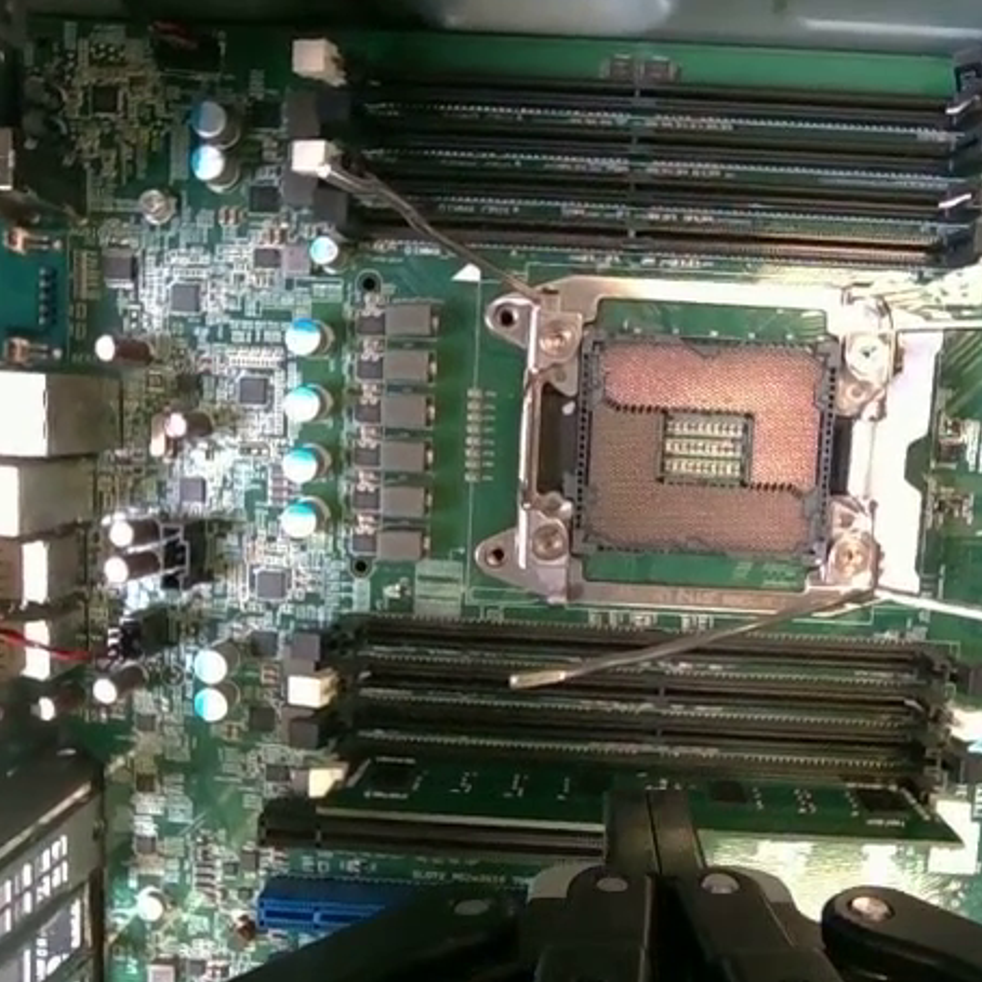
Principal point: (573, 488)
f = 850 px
Query: What are the camera-frame x, y, z coordinates of the ram, in cm? The axes are x right, y down, z forward.
Result: (5.6, 7.1, 19.7)
Query: With the camera at the origin and axes x right, y down, z forward, what are the coordinates of the open square chip socket in cm?
Result: (3.0, -1.0, 20.0)
